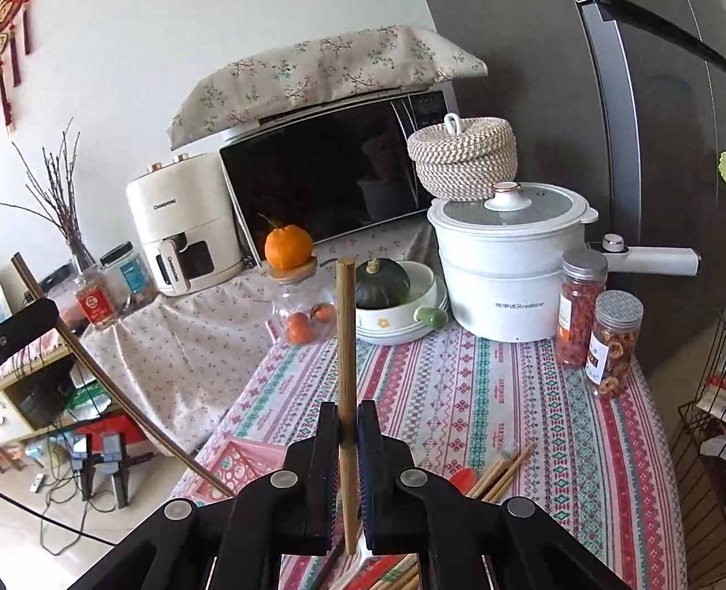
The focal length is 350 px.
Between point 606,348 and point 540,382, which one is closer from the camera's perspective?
point 606,348

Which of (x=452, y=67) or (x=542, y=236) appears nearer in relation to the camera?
(x=542, y=236)

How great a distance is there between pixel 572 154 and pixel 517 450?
537 millimetres

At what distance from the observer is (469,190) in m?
0.463

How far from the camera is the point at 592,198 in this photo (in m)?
0.520

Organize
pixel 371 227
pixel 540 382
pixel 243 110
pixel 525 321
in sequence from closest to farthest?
1. pixel 540 382
2. pixel 525 321
3. pixel 243 110
4. pixel 371 227

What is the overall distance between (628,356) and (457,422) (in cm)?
21.4

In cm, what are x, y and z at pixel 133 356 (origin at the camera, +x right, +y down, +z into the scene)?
(-54.9, 13.8, 68.6)

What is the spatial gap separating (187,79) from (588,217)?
3.156ft

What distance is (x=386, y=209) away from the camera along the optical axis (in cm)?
67.4

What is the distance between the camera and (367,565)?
242mm

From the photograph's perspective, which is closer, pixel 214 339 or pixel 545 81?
pixel 545 81

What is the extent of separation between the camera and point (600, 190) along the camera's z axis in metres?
0.492

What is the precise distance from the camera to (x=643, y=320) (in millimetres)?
529

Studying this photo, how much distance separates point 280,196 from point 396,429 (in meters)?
0.452

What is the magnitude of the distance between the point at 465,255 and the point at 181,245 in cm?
55.6

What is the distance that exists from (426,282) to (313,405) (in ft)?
0.815

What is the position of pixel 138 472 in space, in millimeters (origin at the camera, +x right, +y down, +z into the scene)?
(-659, 508, 753)

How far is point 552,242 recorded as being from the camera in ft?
1.160

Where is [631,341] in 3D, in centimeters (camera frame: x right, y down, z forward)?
(28.4, 4.2, 28.1)

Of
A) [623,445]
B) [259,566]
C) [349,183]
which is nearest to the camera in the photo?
[259,566]

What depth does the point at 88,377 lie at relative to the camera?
0.745 metres

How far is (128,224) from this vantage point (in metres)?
0.814
